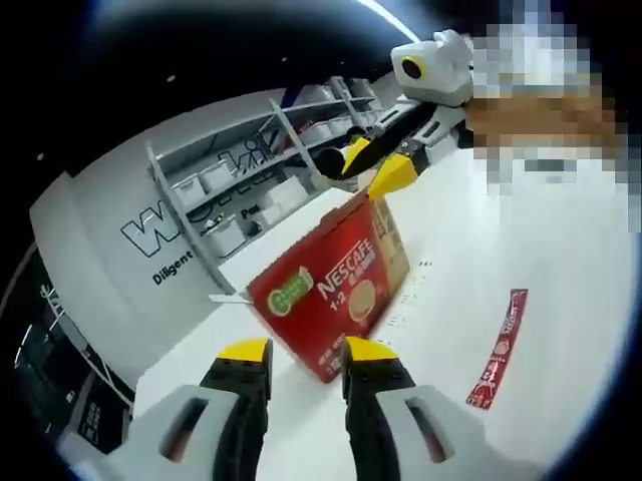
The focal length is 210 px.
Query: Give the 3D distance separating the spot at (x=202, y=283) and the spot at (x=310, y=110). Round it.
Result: 267 cm
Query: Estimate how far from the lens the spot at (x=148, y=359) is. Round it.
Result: 149 cm
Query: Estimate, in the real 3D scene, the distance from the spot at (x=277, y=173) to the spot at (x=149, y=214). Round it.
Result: 174 cm
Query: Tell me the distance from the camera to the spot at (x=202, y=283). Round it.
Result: 210 cm
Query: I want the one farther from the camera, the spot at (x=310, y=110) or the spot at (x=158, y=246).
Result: the spot at (x=310, y=110)
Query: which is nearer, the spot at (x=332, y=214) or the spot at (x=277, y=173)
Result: the spot at (x=332, y=214)
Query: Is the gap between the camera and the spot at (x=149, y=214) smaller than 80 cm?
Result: no
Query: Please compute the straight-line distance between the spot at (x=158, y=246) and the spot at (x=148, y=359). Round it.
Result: 127 cm
